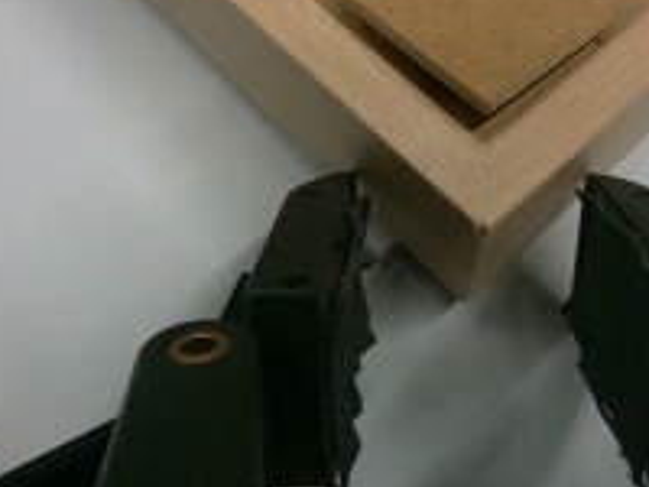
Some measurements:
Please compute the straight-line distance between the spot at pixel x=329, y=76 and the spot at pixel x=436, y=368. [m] 0.048
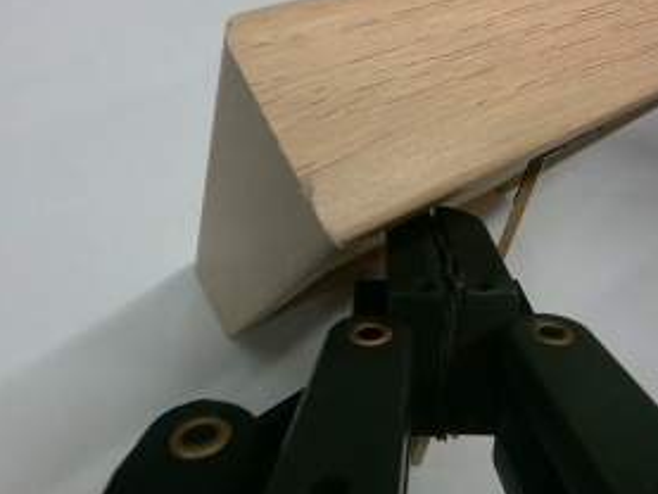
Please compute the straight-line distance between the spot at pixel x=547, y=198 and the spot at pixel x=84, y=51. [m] 0.212
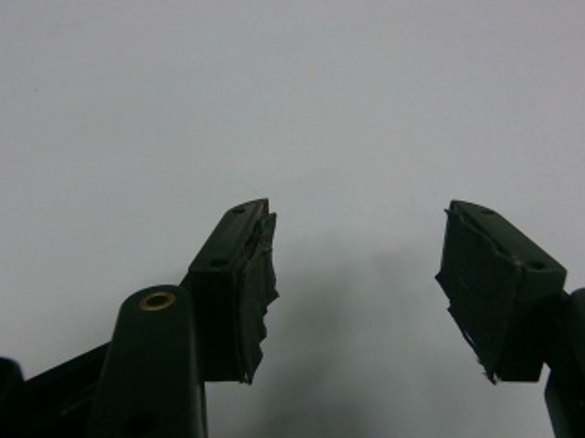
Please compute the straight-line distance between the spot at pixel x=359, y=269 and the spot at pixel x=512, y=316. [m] 0.084
